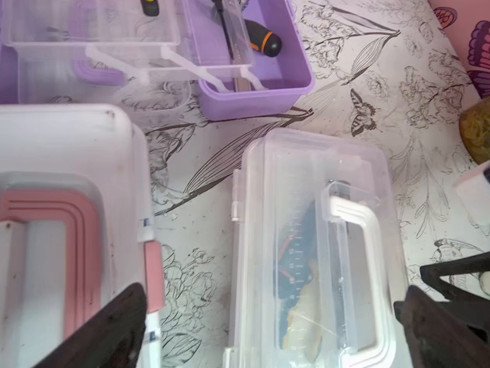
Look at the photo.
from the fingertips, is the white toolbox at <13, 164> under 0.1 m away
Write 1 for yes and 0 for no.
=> 0
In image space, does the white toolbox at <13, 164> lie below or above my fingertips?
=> above
